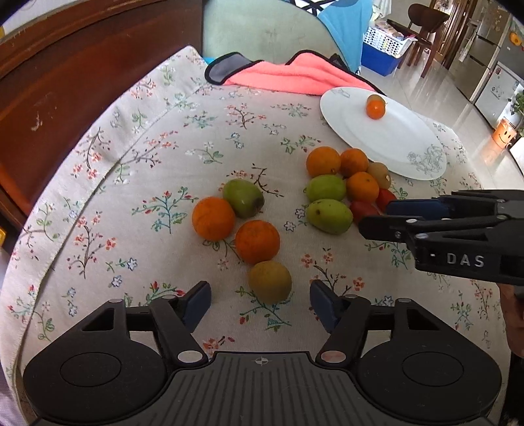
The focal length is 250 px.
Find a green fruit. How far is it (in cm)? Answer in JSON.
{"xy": [243, 197], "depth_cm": 18.5}
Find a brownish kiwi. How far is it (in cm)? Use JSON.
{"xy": [269, 281], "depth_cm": 15.2}
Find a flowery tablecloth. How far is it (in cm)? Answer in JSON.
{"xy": [98, 183], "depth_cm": 20.3}
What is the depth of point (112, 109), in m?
0.217
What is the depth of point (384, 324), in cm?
8.1
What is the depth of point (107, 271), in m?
0.162
